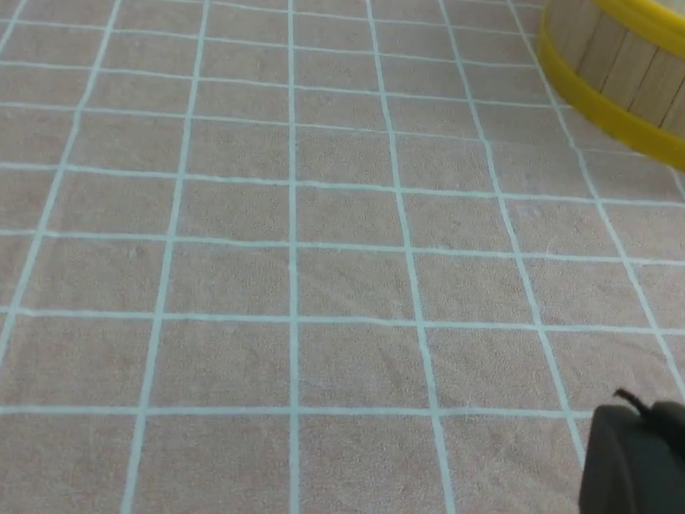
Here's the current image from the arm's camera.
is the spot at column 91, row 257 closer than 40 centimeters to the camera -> Yes
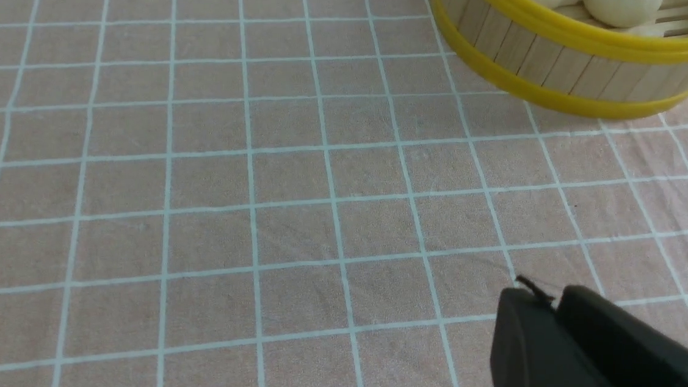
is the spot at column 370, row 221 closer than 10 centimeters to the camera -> No
